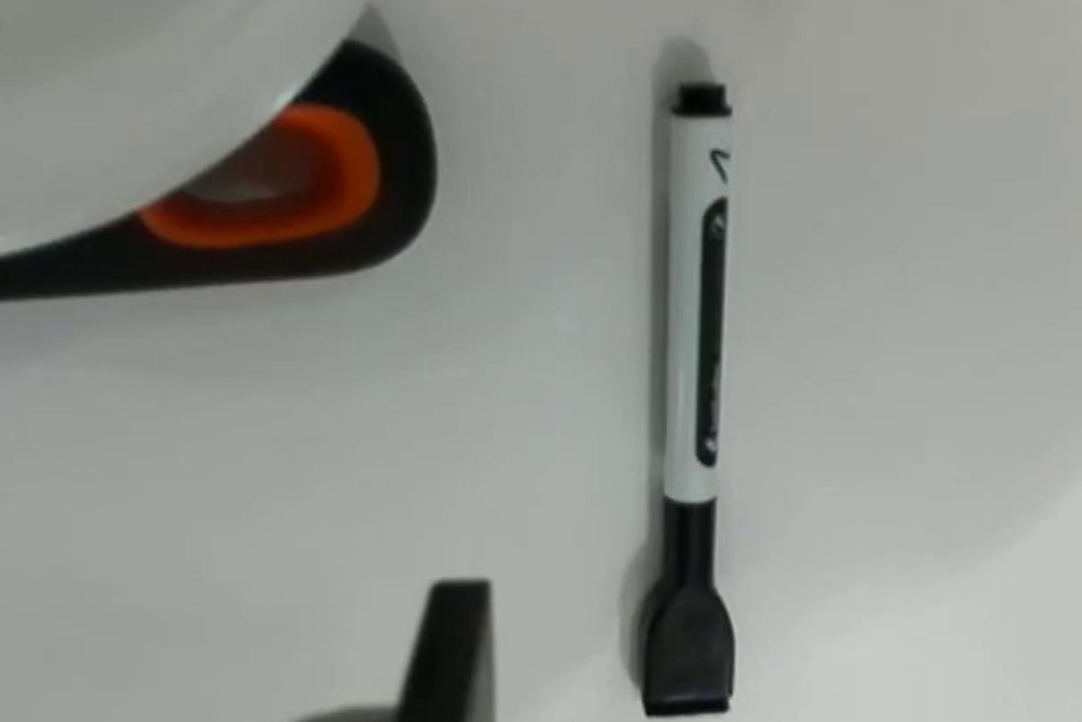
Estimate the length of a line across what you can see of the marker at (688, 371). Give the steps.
True size ≈ 12.6 cm
Edges: (688, 86), (688, 713)
Size in the image = 713 - 86 = 627 px
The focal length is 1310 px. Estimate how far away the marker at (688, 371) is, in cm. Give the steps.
Depth = focal length × true size / size in the image = 1310 × 12.6 / 627 = 26.3 cm
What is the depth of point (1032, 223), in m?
0.248
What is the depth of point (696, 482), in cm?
25.5
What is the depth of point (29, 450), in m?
0.244
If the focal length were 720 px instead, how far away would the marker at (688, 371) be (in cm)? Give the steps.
Depth = focal length × true size / size in the image = 720 × 12.6 / 627 = 14.5 cm
